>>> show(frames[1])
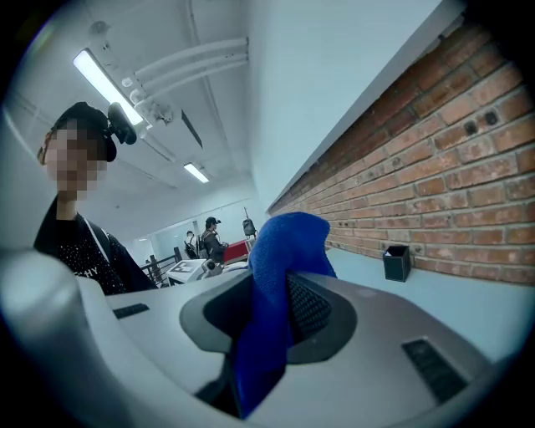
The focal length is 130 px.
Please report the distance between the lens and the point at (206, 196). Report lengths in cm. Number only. 428.3
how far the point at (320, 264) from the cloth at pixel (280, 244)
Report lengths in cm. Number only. 4.8
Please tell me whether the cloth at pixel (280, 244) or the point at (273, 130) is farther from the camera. point at (273, 130)
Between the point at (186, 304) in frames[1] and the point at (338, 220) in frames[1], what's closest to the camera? point at (186, 304) in frames[1]
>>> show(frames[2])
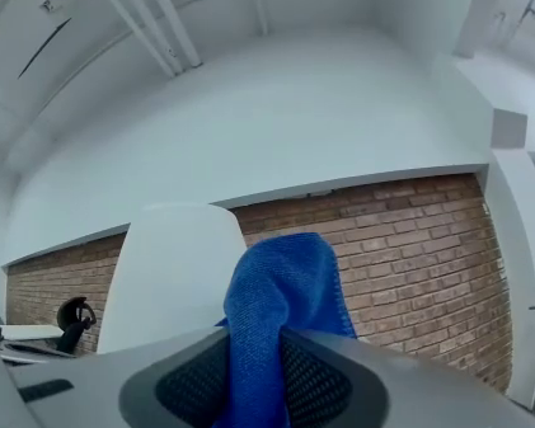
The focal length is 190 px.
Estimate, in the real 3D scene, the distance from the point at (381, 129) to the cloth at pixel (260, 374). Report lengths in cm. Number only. 112.4
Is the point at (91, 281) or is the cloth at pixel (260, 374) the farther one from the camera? point at (91, 281)
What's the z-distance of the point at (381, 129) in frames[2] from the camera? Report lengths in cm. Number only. 88.6
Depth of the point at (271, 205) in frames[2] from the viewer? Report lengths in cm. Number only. 98.3
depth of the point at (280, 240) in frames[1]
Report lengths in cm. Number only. 10.7
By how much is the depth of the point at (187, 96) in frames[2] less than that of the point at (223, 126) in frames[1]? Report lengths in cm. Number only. 96.6
